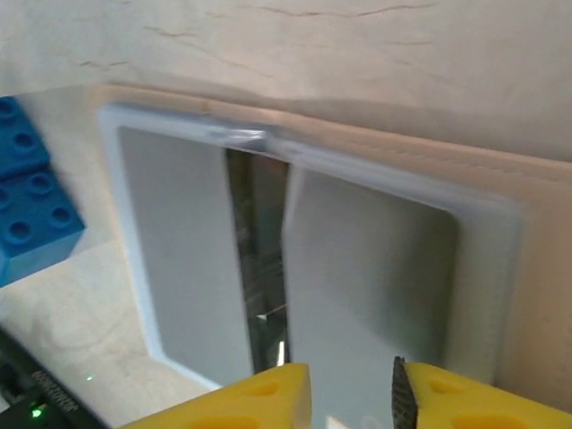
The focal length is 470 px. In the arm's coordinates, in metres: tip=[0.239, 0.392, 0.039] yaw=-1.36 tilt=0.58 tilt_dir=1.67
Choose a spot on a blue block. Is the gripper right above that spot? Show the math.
Blue block: at (27, 226)
Where the gripper would land: (393, 340)
Gap right in the picture ≈ -0.161 m
Gap up in the picture ≈ -0.007 m (measured in the arm's xy plane; from this camera angle, the point appears above the landing spot)
Picture right, in the arm's axes = (cos(yaw), sin(yaw)) = (cos(-1.36), sin(-1.36)) = (0.209, -0.978)
Picture up, in the arm's axes = (-sin(yaw), cos(yaw)) = (0.978, 0.209)
Move = gap right · picture right + gap up · picture up = -0.161 · (0.209, -0.978) + (-0.007) · (0.978, 0.209) = (-0.040, 0.156) m
New position = tip + move = (0.239, 0.392) + (-0.040, 0.156) = (0.199, 0.548) m
Distance to move = √((-0.040)² + 0.156²) = 0.161 m
Lined up (within 0.02 m)? 0.161 ≥ 0.02, so no
